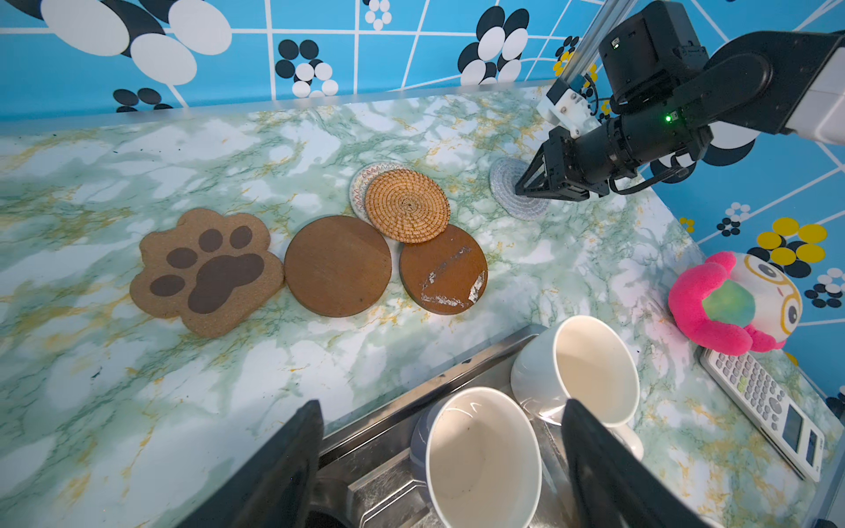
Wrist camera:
**Question:** distance from fingertips to the scratched disc (centimeters)?
**Answer:** 25.8 centimetres

